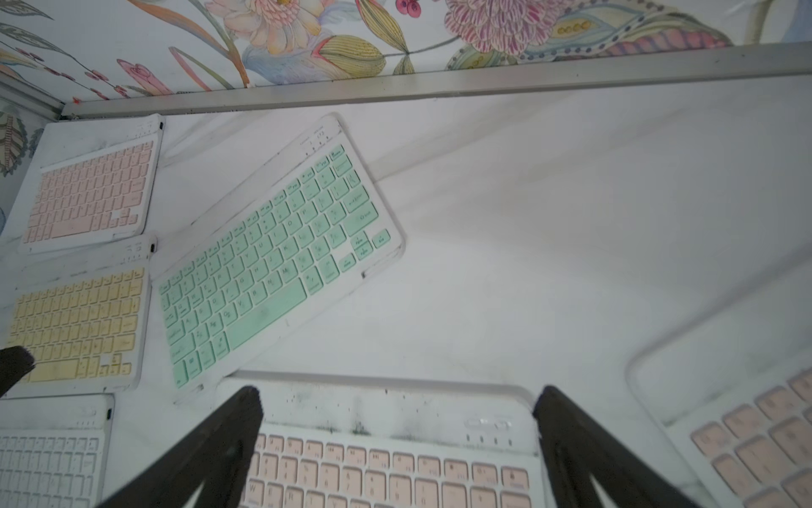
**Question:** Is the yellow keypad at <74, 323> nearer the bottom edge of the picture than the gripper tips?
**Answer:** no

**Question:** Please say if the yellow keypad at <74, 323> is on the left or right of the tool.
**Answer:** left

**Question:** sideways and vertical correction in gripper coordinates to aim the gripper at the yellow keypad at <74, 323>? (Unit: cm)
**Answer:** 36.8 centimeters to the left, then 13.1 centimeters down

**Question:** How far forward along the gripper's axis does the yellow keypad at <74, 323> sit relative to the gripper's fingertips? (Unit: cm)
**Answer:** 18.4 centimeters

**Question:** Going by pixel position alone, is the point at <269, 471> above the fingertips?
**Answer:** no

